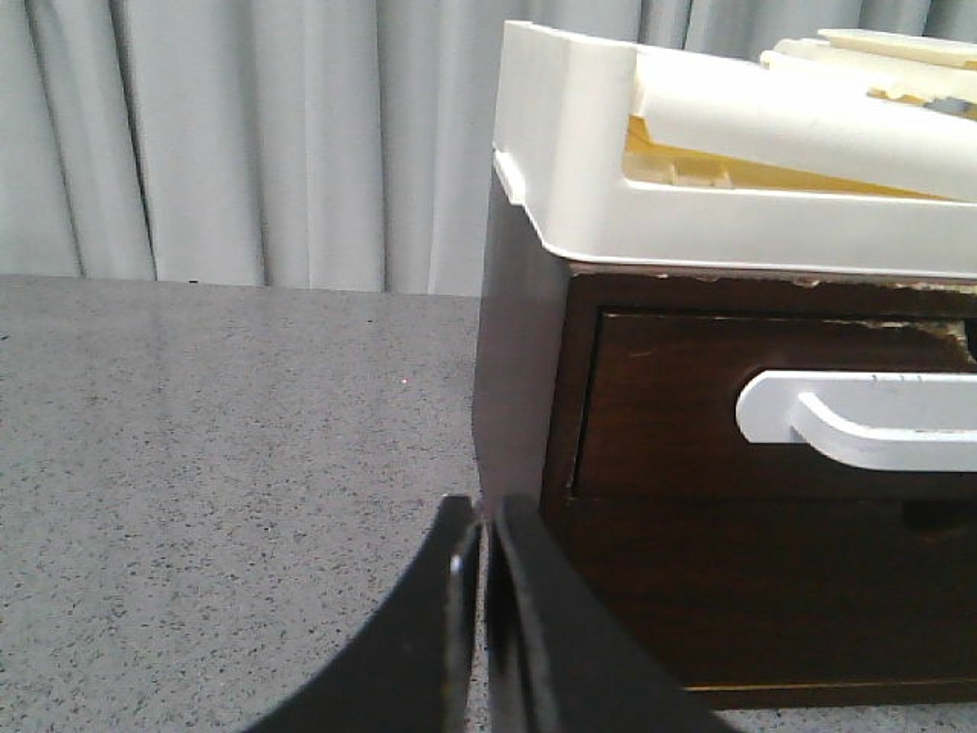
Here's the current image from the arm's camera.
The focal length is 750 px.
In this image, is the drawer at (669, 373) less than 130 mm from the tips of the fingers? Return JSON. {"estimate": false}
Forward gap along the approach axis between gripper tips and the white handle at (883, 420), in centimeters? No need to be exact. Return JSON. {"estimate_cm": 16}
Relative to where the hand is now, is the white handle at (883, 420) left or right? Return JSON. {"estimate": "right"}
